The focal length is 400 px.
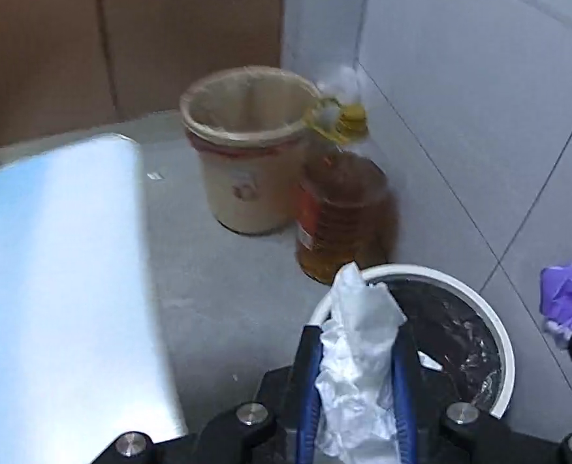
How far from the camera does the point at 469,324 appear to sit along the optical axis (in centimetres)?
47.6

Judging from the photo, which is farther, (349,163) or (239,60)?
(239,60)

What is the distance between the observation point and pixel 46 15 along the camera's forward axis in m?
0.758

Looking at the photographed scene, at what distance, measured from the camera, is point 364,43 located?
793 millimetres

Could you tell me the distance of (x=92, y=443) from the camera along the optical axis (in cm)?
17.5

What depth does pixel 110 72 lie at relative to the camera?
0.924 m

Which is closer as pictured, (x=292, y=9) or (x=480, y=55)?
(x=480, y=55)

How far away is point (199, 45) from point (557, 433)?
1.073 m

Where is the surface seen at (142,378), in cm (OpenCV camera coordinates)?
(-8.2, 8.0, 20.2)

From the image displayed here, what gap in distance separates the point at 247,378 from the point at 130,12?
85.8 centimetres

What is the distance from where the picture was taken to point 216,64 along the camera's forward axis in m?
0.986

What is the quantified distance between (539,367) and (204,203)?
2.574 ft

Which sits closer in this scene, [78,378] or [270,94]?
[78,378]

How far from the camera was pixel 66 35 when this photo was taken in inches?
32.12

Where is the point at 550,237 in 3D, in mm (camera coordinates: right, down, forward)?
(279, 6, 361)

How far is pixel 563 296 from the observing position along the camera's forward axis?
0.497 feet

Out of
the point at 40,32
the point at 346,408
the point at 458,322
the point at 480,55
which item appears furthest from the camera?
the point at 40,32

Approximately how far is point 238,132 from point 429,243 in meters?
0.487

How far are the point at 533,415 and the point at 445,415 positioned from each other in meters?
0.479

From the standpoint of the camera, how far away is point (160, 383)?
201 millimetres

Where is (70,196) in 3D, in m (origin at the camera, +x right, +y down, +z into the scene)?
(-0.179, -0.028, 0.295)

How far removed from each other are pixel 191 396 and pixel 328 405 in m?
0.611

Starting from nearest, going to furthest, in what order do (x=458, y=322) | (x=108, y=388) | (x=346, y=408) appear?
(x=346, y=408) → (x=108, y=388) → (x=458, y=322)
